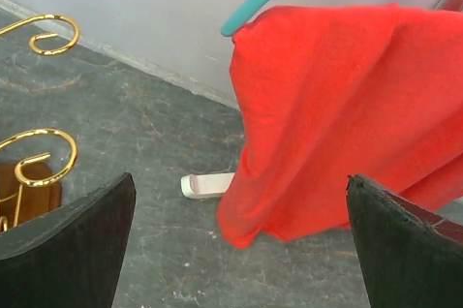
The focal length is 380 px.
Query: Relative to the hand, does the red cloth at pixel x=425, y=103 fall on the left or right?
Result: right
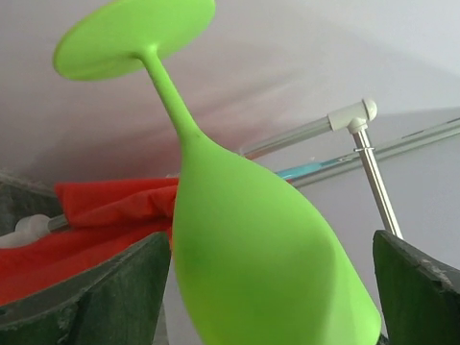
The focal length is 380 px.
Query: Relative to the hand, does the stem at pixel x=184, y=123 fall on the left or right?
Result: left
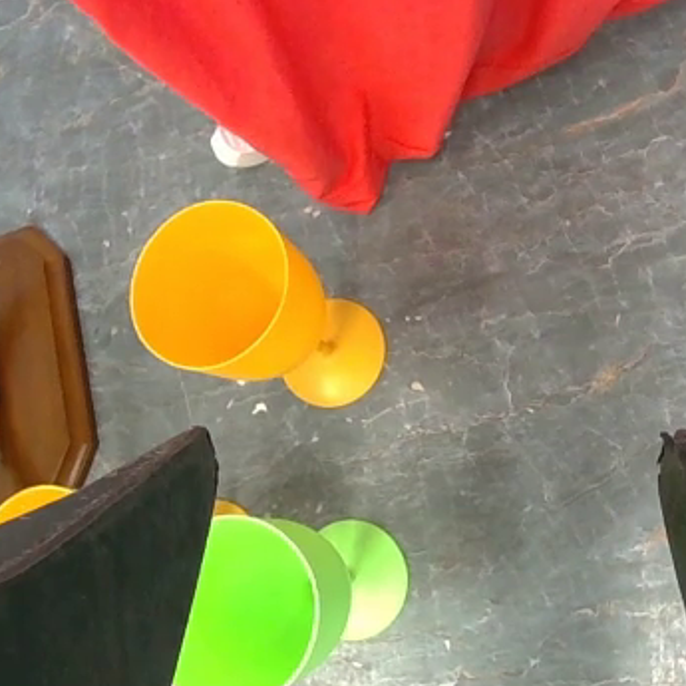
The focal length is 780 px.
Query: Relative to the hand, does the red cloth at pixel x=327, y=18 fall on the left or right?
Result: left
